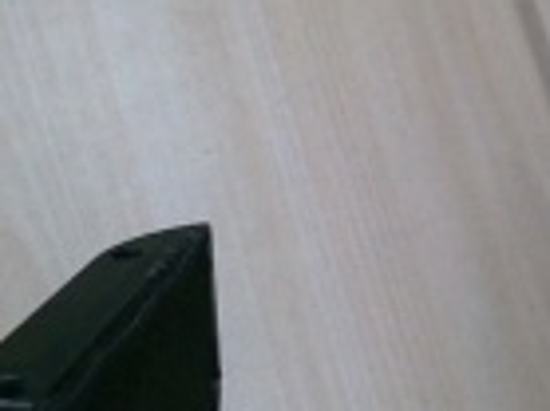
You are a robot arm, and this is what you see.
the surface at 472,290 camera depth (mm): 198
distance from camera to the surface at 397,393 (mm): 200
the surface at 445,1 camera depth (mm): 207
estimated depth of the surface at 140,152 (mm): 221
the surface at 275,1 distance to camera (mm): 218
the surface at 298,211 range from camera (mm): 210
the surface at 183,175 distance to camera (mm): 218
